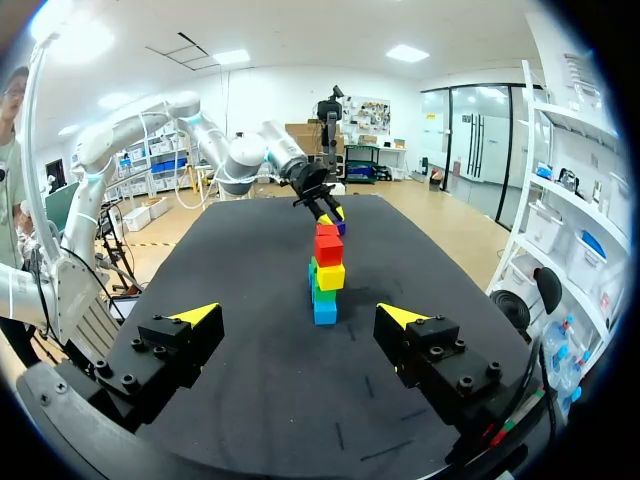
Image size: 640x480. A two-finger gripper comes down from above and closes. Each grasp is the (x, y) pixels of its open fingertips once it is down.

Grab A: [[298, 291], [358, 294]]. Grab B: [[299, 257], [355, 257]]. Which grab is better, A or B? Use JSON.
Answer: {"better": "B", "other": "misses"}

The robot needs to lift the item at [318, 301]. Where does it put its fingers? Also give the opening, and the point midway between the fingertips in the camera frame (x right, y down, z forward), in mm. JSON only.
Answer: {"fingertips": [[308, 258], [347, 258]], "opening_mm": 54, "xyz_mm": [29, 35, 283]}

